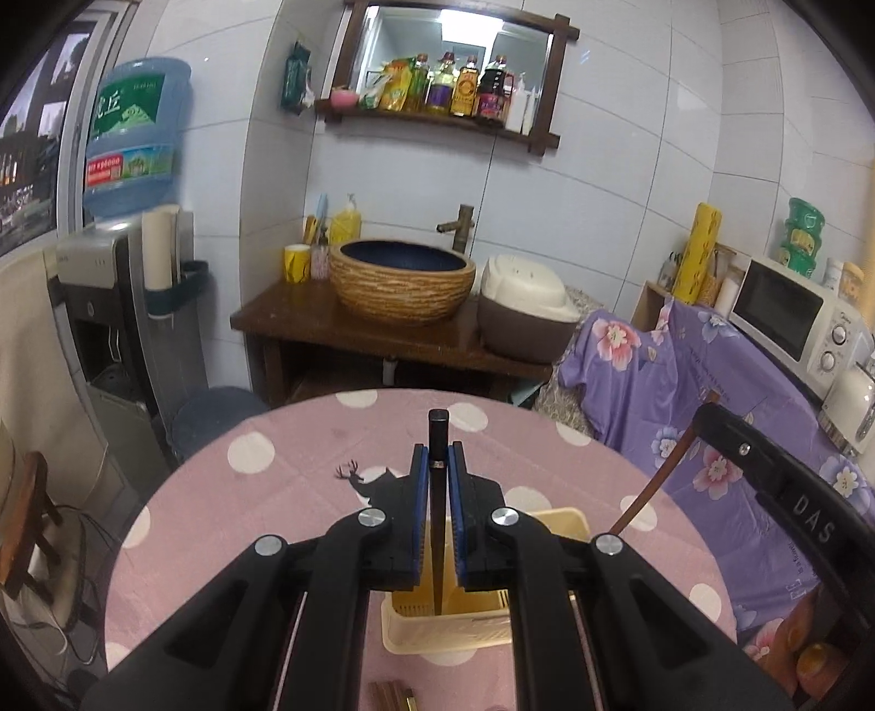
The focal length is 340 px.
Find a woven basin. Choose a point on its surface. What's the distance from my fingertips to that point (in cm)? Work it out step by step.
Where the fingertips would meet: pixel (437, 454), depth ≈ 13.1 cm
Woven basin: pixel (384, 280), depth ≈ 69.7 cm
Forward = object depth − fingertip depth = 69.7 − 13.1 = 56.6 cm
Right of the fingertips ≈ -11.6 cm
Down from the fingertips ≈ -22.2 cm
Distance = √(forward² + right² + down²) = √(56.6² + (-11.6)² + (-22.2)²) = 61.9 cm
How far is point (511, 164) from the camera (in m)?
0.926
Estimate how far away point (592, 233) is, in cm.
103.0
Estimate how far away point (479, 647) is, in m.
0.234
